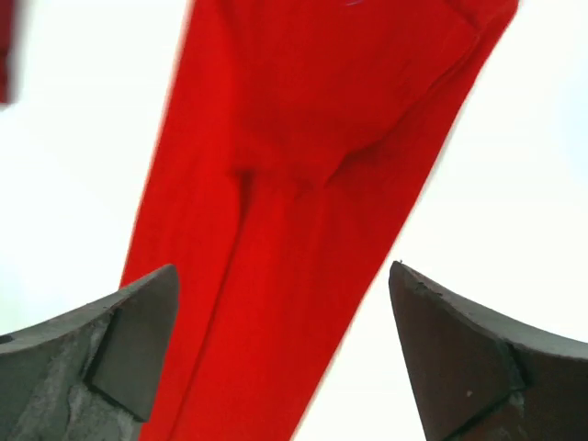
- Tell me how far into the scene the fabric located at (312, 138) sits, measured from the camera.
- 273mm
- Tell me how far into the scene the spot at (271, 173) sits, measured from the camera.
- 293mm
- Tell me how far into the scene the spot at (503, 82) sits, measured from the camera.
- 231mm
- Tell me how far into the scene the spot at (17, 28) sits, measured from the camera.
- 378mm
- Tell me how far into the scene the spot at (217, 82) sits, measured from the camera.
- 302mm
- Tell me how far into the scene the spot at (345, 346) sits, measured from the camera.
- 300mm
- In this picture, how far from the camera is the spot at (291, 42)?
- 270mm
